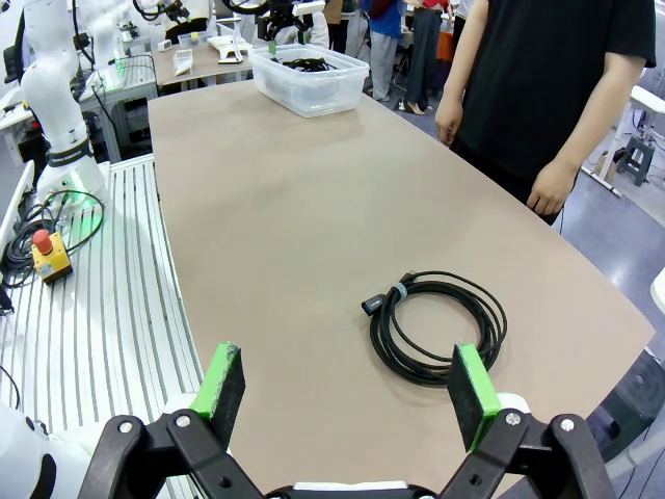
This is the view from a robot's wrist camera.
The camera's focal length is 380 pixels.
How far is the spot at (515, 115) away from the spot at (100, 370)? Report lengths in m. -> about 0.95 m
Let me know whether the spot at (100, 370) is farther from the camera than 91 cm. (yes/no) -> no
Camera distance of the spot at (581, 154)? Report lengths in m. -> about 0.60 m
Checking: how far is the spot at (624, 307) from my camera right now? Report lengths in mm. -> about 459 mm
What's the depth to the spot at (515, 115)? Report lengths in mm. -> about 729 mm
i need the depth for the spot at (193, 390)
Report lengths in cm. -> about 50 cm
